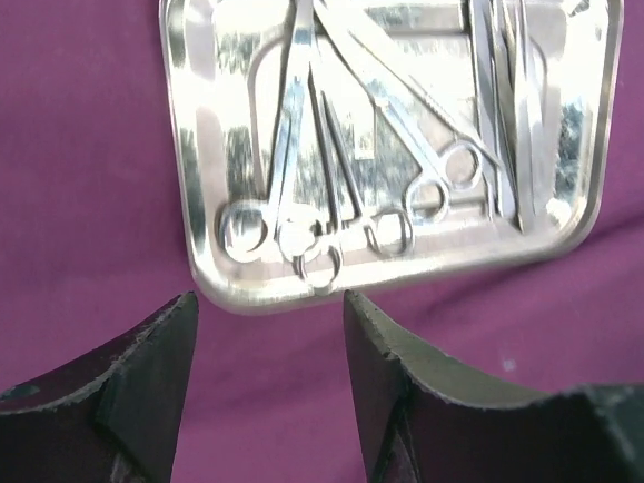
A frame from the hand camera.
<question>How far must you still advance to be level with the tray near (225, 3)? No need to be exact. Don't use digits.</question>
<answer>Eleven centimetres</answer>
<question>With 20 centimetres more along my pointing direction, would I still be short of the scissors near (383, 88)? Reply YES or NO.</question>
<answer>NO</answer>
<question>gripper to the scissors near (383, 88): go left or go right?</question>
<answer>Right</answer>
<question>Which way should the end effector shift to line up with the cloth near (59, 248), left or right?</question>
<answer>Left</answer>
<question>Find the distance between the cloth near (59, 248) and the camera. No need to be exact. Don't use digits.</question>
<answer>Nineteen centimetres</answer>
